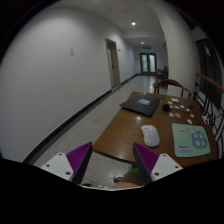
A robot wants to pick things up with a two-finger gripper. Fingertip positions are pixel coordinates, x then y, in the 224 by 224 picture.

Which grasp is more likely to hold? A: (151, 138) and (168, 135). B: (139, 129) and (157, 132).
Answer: B

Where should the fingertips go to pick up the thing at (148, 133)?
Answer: [[140, 138], [159, 135]]

